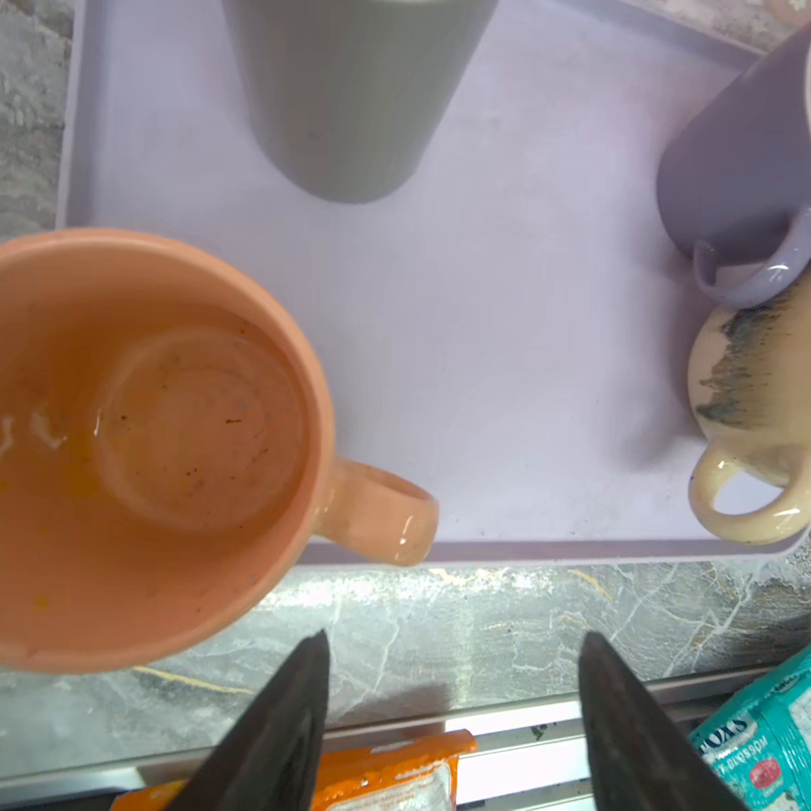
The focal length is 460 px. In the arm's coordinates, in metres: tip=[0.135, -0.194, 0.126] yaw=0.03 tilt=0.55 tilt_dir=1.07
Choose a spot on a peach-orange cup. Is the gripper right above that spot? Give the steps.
Peach-orange cup: at (78, 450)
Going straight down, the gripper lands at: (371, 518)
Offset right in the picture ≈ -0.104 m
Offset up in the picture ≈ 0.034 m
Picture right, in the arm's axes = (cos(yaw), sin(yaw)) = (cos(0.03), sin(0.03)) = (1.000, 0.030)
Picture up, in the arm's axes = (-sin(yaw), cos(yaw)) = (-0.030, 1.000)
Move = offset right · picture right + offset up · picture up = -0.104 · (1.000, 0.030) + 0.034 · (-0.030, 1.000) = (-0.105, 0.031) m
Target = tip + move = (0.135, -0.194) + (-0.105, 0.031) = (0.030, -0.163) m
Distance to move = √((-0.105)² + 0.031²) = 0.109 m
Lined up (within 0.02 m)? 0.109 ≥ 0.02, so no
